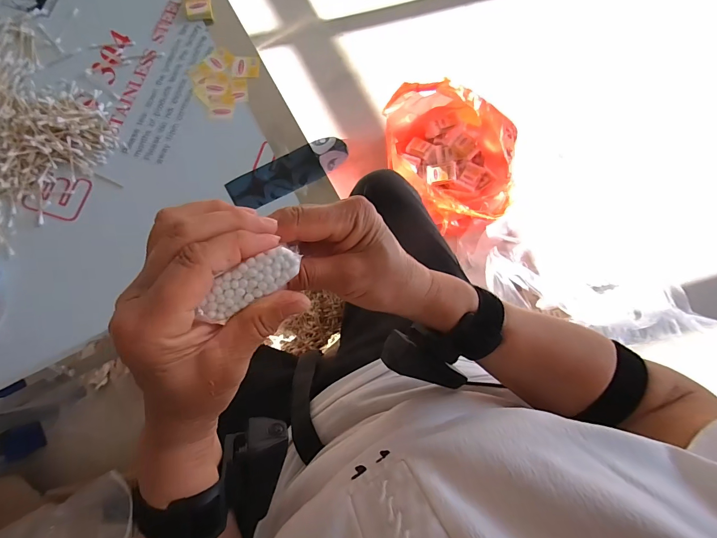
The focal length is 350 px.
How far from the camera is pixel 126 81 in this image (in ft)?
1.794

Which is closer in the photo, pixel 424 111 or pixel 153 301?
pixel 153 301

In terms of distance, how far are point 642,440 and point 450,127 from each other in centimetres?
90.5

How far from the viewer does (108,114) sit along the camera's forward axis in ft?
1.727

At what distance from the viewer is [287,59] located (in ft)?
3.564

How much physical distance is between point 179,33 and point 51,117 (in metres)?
0.243

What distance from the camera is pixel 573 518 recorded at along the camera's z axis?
0.145 meters

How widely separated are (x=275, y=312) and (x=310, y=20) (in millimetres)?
1231

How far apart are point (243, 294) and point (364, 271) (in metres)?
0.081

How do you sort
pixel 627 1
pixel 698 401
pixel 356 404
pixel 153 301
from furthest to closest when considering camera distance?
pixel 627 1
pixel 356 404
pixel 698 401
pixel 153 301

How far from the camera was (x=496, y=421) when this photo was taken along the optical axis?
0.198 m

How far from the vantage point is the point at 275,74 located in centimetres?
106.4

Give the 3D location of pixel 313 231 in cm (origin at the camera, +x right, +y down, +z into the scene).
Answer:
(-2.9, -2.3, 21.8)

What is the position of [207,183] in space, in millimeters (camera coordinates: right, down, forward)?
(-242, -136, 547)

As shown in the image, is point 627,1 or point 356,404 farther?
point 627,1

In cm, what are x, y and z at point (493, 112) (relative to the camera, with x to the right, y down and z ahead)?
(32.5, -38.2, 88.6)

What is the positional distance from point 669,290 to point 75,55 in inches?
47.11

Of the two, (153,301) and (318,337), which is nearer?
(153,301)

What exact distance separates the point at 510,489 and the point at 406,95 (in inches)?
38.70

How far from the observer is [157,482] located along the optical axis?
0.194 m

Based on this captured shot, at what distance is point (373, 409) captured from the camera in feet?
1.036

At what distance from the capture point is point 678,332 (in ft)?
2.415

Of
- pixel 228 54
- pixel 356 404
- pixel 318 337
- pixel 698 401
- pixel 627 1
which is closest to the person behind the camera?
pixel 698 401
